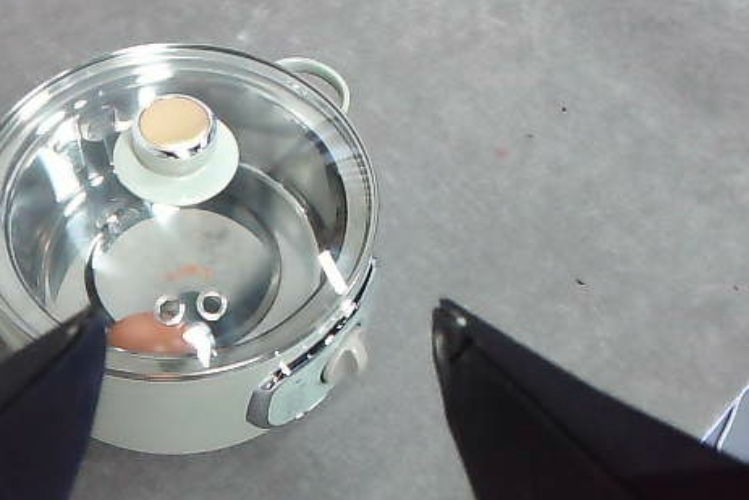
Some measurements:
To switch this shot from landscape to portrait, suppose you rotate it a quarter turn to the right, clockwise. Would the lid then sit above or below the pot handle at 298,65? Above.
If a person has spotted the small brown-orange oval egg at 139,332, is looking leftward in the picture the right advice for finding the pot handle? No.
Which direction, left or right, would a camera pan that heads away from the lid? Right.
